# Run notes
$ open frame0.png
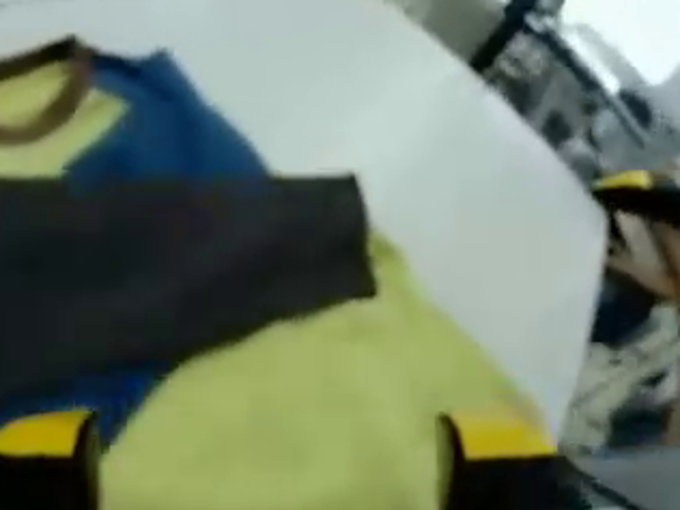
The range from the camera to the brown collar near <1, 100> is 9 inches.
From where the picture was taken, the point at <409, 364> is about 11 inches away.
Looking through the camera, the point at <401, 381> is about 10 inches away.
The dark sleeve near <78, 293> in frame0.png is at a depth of 7 inches.
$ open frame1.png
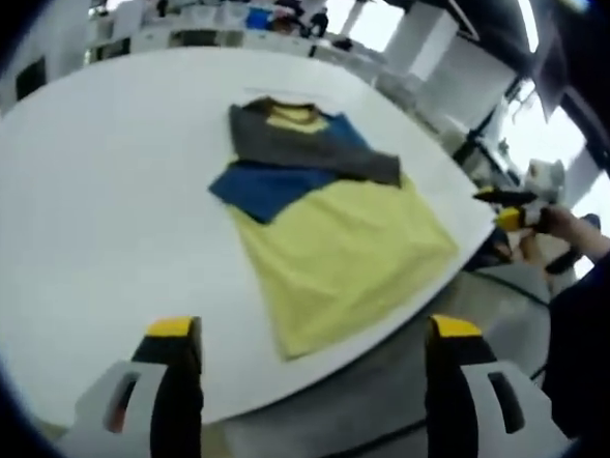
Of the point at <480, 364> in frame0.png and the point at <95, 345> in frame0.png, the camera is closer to the point at <95, 345> in frame0.png.
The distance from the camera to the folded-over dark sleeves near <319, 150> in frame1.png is 14 inches.
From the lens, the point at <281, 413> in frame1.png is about 5 inches away.
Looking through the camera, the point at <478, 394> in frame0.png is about 12 inches away.
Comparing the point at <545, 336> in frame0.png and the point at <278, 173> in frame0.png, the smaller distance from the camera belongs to the point at <278, 173> in frame0.png.
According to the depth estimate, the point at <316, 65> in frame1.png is 34 inches from the camera.
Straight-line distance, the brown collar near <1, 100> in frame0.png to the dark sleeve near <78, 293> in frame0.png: 6 inches.
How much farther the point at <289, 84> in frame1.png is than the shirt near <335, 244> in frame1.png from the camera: 12 inches.
